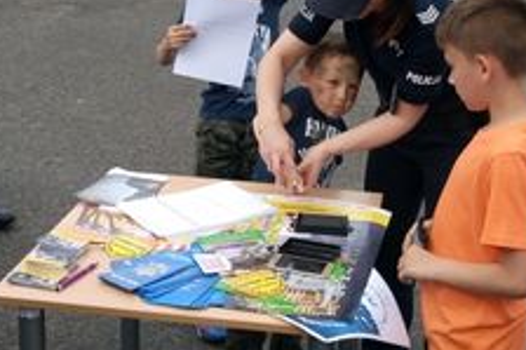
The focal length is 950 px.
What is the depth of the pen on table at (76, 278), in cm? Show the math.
Edge pixels: (59, 290), (98, 263)
Actual size: about 11.7 cm
Size in pixels = sqrt((98 - 59)^2 + (290 - 263)^2) = 47 px
Distance = focal length * actual size / size in pixels = 950 * 11.7 / 47 = 236.5 cm
